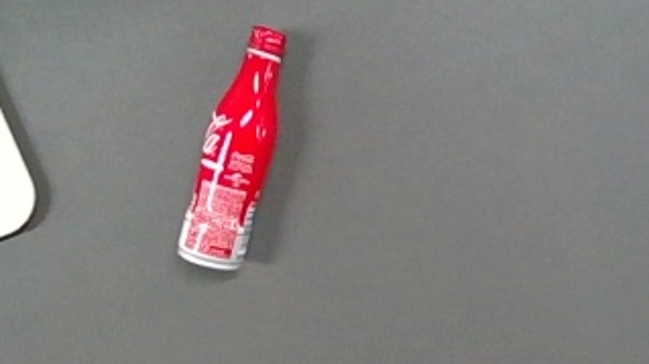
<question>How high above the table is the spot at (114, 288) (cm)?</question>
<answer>0.0 cm</answer>
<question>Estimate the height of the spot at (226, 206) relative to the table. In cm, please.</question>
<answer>3.7 cm</answer>
